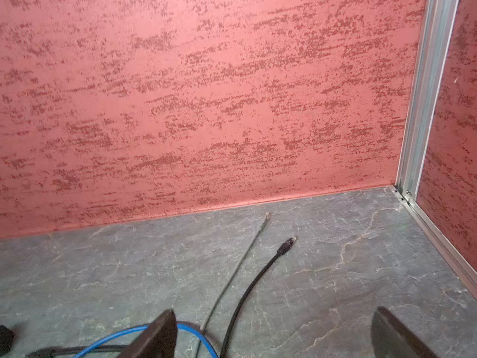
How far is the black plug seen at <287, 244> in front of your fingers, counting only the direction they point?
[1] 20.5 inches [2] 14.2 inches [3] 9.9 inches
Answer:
[3]
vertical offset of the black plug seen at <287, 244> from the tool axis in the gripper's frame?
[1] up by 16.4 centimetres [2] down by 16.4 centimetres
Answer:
[2]
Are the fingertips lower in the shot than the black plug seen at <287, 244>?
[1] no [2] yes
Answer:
[2]
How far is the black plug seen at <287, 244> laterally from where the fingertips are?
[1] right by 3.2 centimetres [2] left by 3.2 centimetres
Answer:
[1]
